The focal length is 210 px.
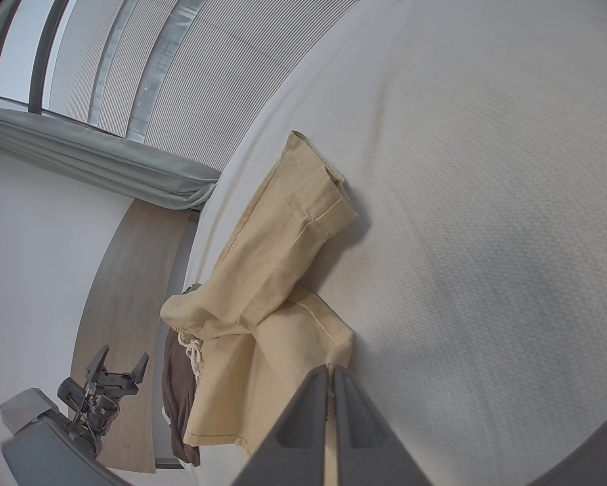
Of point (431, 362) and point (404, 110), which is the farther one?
point (404, 110)

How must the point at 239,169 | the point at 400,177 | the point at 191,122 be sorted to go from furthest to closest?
the point at 191,122, the point at 239,169, the point at 400,177

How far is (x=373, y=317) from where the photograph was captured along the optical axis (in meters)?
0.099

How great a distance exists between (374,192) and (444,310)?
0.278 feet

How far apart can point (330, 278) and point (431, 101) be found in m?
0.142

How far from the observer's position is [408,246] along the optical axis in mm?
96

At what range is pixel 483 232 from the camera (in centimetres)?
6.7

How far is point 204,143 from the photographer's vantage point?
1.135 metres

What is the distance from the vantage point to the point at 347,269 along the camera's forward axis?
0.126 metres

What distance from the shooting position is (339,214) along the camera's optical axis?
111 millimetres

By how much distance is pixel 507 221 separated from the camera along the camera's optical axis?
5.9 centimetres

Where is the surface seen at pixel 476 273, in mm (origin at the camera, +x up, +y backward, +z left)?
(-11, -65, -69)

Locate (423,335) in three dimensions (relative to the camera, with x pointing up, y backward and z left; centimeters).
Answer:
(-4.0, -7.5, -5.2)

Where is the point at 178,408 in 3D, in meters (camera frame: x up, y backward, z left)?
(-0.406, -0.388, 0.335)

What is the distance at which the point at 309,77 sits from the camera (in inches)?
15.86

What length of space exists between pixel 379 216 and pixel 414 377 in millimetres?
89

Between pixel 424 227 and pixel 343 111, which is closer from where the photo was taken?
pixel 424 227

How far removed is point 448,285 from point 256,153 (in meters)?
0.514

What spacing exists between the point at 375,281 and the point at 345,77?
0.910 ft

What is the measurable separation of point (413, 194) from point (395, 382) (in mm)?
97

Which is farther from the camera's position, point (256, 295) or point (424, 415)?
point (256, 295)

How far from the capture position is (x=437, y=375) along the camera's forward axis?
63 mm

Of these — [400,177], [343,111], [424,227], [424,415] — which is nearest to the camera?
[424,415]
